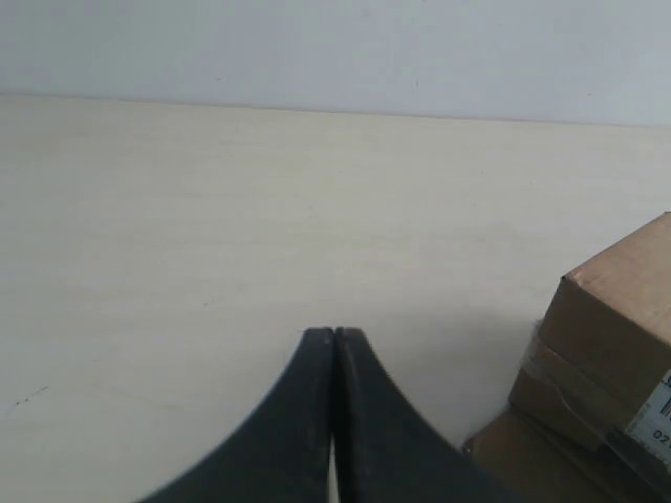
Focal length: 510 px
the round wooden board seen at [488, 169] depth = no round wooden board in view
